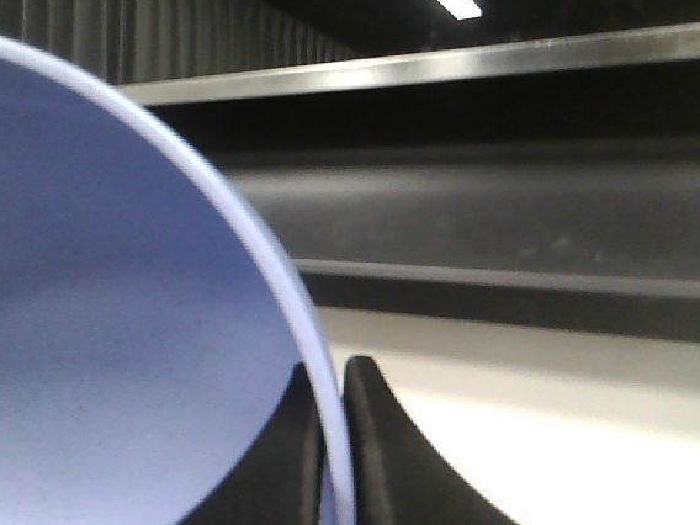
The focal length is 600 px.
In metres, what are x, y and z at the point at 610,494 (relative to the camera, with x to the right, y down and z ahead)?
(0.145, 0.129, 0.347)

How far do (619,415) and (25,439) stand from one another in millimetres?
306

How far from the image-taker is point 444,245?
35.1 cm

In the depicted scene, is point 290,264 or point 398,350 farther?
point 398,350

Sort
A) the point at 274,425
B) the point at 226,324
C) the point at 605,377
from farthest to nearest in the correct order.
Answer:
the point at 605,377
the point at 226,324
the point at 274,425

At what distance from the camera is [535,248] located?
33.0 cm

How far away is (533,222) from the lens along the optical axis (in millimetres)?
339

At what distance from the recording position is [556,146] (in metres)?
0.344

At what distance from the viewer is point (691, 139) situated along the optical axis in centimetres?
31.7

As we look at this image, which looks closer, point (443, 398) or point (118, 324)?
point (118, 324)

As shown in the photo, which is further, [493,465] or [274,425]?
[493,465]

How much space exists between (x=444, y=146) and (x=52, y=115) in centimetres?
27.5

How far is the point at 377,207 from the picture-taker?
382 millimetres

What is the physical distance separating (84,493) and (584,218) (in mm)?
273

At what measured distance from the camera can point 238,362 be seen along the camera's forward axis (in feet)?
0.479

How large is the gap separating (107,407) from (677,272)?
0.268 metres

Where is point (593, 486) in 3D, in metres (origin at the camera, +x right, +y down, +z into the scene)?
(0.137, 0.126, 0.351)

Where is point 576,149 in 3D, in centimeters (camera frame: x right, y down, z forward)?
(12.7, -6.3, 34.1)

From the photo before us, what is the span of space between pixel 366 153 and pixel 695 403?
9.31 inches

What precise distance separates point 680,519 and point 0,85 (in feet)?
1.206

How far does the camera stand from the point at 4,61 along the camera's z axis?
0.373ft

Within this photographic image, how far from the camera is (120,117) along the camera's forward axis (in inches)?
4.10

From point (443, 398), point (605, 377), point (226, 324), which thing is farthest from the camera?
point (443, 398)
